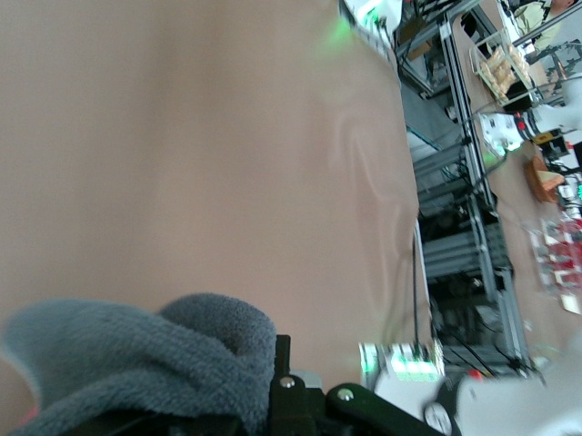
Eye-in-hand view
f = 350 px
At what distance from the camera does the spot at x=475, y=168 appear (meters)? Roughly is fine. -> approximately 1.57m
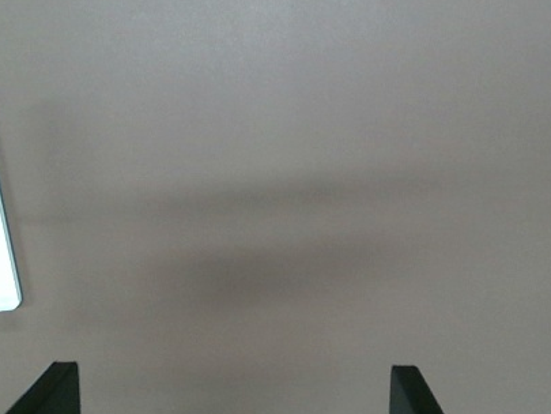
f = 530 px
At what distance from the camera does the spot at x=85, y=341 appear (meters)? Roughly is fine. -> approximately 0.60m
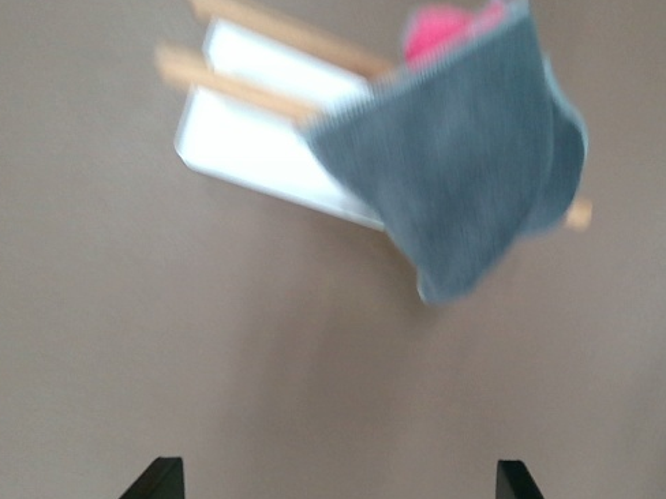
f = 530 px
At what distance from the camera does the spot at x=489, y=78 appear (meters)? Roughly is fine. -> approximately 0.23m
